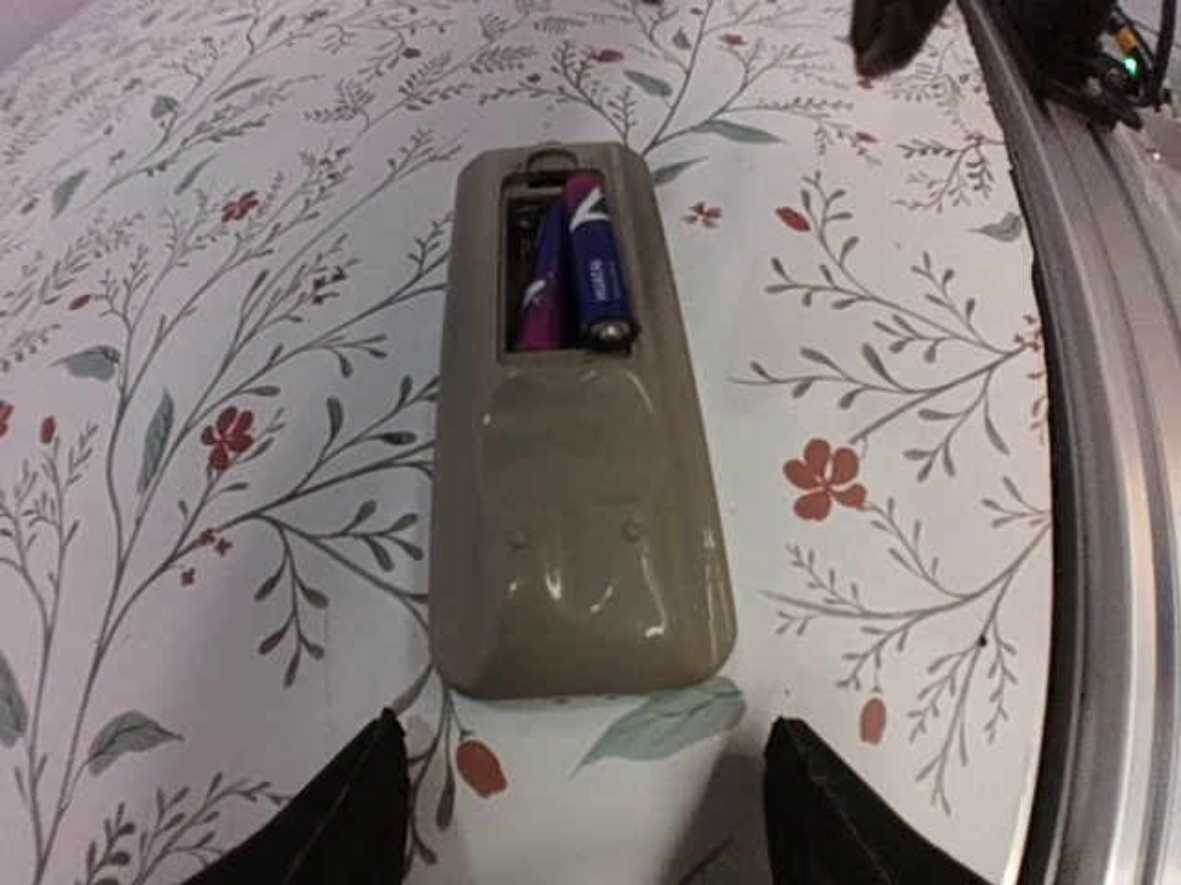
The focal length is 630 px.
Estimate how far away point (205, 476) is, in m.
0.124
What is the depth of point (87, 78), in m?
0.255
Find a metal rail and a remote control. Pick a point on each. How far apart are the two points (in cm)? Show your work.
Metal rail: pixel (1108, 461), depth ≈ 12.3 cm
Remote control: pixel (572, 480), depth ≈ 9.6 cm
Offset across the image ≈ 13.6 cm
Depth offset = 12.3 − 9.6 = 2.7 cm
Straight-line distance = √(offset across the image² + depth offset²) = √(13.6² + 2.7²) = 13.9 cm
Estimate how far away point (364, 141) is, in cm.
18.5
